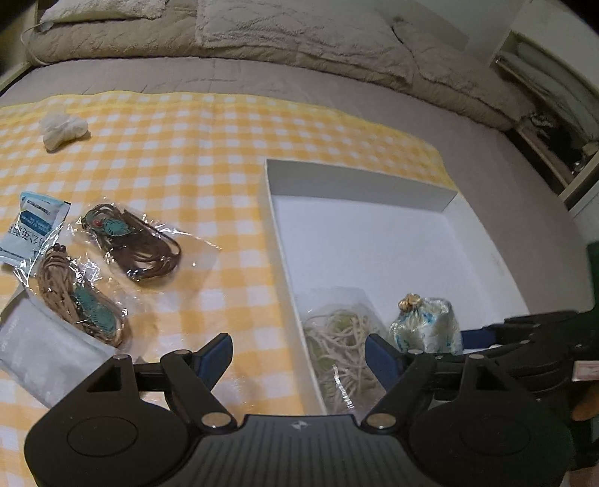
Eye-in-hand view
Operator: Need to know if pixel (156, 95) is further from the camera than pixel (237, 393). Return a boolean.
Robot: true
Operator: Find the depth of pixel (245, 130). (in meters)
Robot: roughly 0.371 meters
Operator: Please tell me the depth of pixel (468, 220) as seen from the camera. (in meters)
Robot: roughly 0.367 meters
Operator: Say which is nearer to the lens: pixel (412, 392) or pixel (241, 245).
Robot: pixel (412, 392)
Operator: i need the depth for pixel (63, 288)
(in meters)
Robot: roughly 0.169 meters
